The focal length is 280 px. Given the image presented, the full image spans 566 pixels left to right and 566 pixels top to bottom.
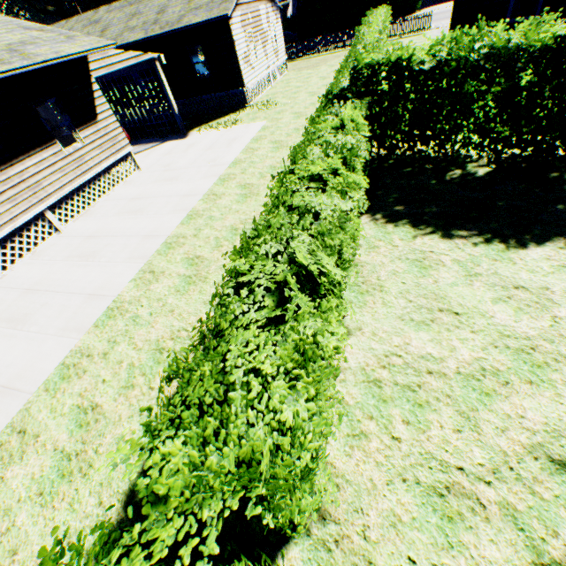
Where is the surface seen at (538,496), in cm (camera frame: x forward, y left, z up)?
(306, -276, -231)

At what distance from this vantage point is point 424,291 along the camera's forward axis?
5.28 metres

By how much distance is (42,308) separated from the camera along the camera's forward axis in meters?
7.32

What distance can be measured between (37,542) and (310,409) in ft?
14.8

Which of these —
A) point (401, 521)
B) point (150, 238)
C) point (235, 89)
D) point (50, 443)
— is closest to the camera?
point (401, 521)

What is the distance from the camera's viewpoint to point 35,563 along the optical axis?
3531 millimetres

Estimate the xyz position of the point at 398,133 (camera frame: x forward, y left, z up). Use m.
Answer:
(7.61, -3.10, 4.03)

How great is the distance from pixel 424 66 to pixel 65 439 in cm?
1019

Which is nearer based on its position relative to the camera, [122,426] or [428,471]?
[428,471]

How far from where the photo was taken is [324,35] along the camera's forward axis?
128ft

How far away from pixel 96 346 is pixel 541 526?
736cm

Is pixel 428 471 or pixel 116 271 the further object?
pixel 116 271

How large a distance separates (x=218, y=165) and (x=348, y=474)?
11.8 meters

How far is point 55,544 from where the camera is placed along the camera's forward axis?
5.70 ft

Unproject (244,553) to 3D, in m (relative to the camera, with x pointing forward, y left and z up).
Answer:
(2.79, 0.38, -2.66)

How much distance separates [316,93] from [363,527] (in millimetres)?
20472

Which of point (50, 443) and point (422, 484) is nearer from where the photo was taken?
point (422, 484)

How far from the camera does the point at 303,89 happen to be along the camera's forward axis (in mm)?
18906

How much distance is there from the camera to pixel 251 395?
6.93 feet

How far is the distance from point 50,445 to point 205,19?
19.3 meters

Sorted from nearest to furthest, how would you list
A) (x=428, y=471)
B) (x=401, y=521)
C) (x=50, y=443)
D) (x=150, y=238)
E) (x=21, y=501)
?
(x=401, y=521), (x=428, y=471), (x=21, y=501), (x=50, y=443), (x=150, y=238)

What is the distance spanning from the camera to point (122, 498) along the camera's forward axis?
385 cm

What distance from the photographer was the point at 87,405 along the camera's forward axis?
5000 mm
